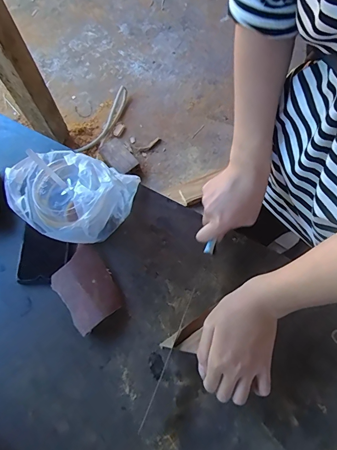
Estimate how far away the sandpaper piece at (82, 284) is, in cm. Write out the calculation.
Opposite edges: (76, 247), (115, 311)
True span ≈ 10.6 cm
Span in pixels = √((115 - 76)² + (311 - 247)²) = 75 px
Focal length ≈ 340 px
Depth = focal length · true span / span in pixels = 340 · 10.6 / 75 = 48.1 cm
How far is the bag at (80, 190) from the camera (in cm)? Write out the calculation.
Opposite edges: (3, 182), (140, 182)
True span ≈ 19.2 cm
Span in pixels = 140 - 3 = 137 px
Depth = focal length · true span / span in pixels = 340 · 19.2 / 137 = 47.6 cm
